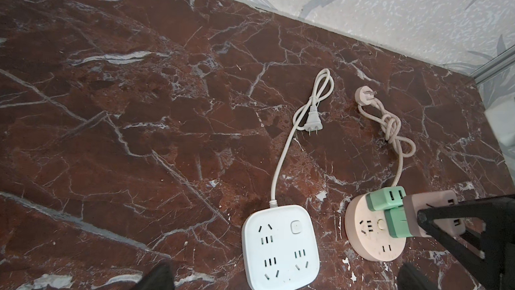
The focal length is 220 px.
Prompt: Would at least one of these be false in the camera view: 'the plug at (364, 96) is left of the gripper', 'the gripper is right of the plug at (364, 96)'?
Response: yes

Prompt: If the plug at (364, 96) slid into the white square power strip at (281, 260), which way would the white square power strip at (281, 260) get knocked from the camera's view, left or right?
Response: left

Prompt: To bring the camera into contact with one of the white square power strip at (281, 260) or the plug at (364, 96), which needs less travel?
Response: the white square power strip

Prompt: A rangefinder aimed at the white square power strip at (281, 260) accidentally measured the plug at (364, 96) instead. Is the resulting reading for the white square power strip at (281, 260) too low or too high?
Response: too high

